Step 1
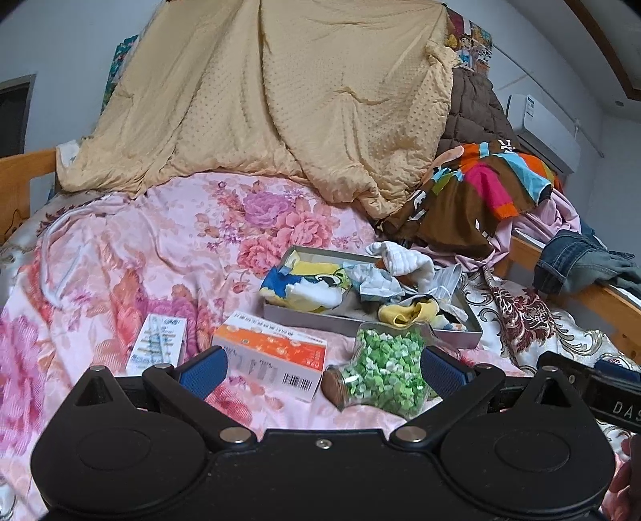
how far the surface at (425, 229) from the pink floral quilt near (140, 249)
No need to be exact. 24 in
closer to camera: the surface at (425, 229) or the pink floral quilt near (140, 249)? The pink floral quilt near (140, 249)
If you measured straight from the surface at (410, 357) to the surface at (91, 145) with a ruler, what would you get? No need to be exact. 35 in
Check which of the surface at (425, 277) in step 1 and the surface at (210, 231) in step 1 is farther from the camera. The surface at (210, 231) in step 1
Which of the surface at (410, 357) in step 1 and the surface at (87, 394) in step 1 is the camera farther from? The surface at (410, 357) in step 1
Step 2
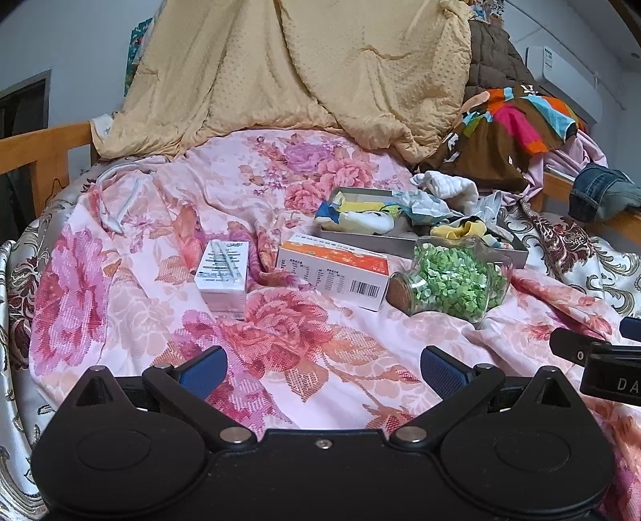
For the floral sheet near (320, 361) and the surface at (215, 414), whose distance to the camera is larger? The floral sheet near (320, 361)
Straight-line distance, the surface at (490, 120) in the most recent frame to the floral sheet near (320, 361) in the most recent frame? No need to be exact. 29 in
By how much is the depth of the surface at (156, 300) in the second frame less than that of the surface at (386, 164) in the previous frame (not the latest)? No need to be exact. 25 in
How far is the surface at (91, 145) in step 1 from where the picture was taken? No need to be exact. 22 in
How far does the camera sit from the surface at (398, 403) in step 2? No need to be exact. 7 in
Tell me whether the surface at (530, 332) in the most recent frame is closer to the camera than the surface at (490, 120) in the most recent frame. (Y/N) Y
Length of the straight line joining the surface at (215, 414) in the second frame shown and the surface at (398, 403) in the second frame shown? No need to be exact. 6 in
